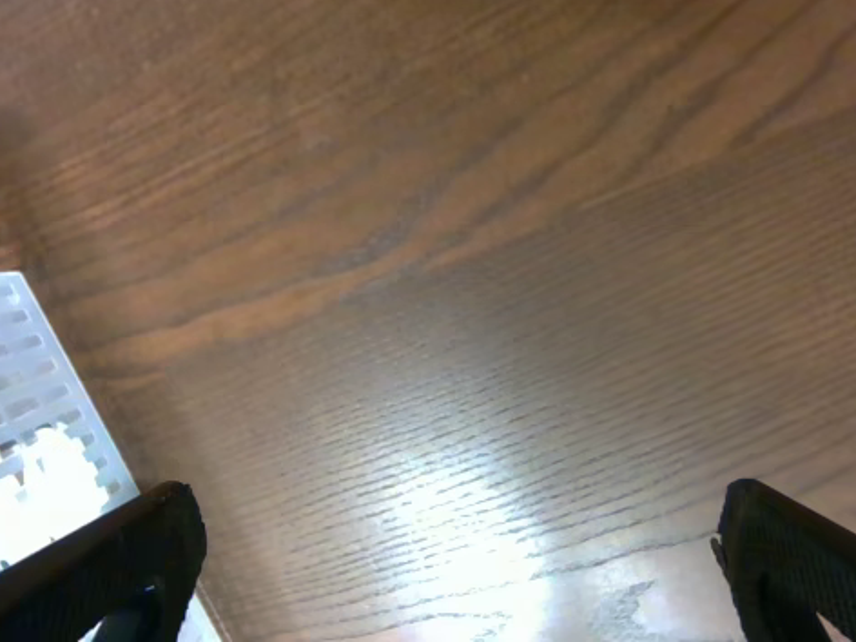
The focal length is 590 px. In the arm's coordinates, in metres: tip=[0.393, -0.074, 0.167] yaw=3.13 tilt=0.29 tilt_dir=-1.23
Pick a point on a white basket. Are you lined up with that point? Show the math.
White basket: pixel (6, 457)
Spot straight below the gripper: (491, 328)
Error right in the image ≈ -0.202 m
Error up in the image ≈ -0.050 m
Image right, in the arm's axes = (cos(yaw), sin(yaw)) = (cos(3.13), sin(3.13)) = (-1.000, 0.012)
Image up, in the arm's axes = (-sin(yaw), cos(yaw)) = (-0.012, -1.000)
Move = error right × image right + error up × image up = -0.202 × (-1.000, 0.012) + (-0.050) × (-0.012, -1.000) = (0.203, 0.048) m
Target = tip + move = (0.393, -0.074) + (0.203, 0.048) = (0.596, -0.026) m
Distance to move = √(0.203² + 0.048²) = 0.209 m
Lined up (within 0.02 m)? 0.209 ≥ 0.02, so no
